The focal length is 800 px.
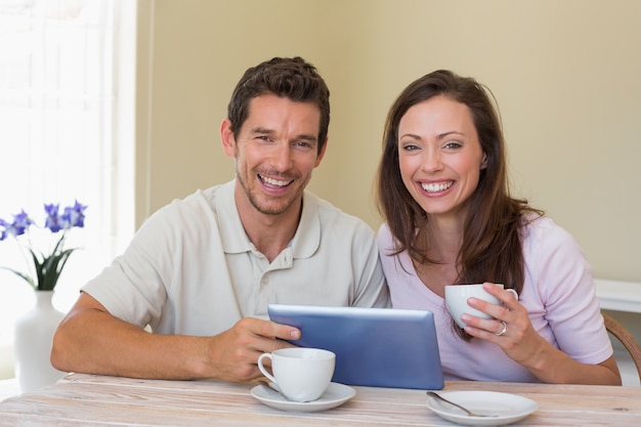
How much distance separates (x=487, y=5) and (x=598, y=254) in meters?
1.14

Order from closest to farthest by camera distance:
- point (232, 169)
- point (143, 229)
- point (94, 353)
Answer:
point (94, 353) < point (143, 229) < point (232, 169)

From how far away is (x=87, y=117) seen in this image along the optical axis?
314 cm

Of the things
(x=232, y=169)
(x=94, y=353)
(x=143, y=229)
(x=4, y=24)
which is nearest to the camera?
(x=94, y=353)

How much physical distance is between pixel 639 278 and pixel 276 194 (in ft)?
5.62

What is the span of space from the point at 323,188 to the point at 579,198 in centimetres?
134

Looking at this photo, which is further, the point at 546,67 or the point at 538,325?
the point at 546,67

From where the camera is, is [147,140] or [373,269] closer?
[373,269]

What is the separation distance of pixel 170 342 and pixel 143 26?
6.65 feet

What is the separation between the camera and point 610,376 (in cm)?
164

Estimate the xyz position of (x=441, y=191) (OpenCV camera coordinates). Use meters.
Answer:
(0.27, -0.05, 1.75)

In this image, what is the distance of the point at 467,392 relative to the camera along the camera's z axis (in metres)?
1.24

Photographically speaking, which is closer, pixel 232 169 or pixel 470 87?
pixel 470 87

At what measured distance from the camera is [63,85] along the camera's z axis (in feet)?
10.1

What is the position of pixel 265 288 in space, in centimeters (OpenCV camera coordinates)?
(-12, 17, 179)

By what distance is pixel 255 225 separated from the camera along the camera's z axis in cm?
184

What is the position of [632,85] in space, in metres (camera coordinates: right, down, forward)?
(1.14, -0.47, 2.91)

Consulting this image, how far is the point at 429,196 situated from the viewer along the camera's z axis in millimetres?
1767

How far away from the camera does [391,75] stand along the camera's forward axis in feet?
12.2

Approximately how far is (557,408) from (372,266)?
29.4 inches

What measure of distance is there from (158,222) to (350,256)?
0.46 metres

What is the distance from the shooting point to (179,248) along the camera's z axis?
5.67 feet

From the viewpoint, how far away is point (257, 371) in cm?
133
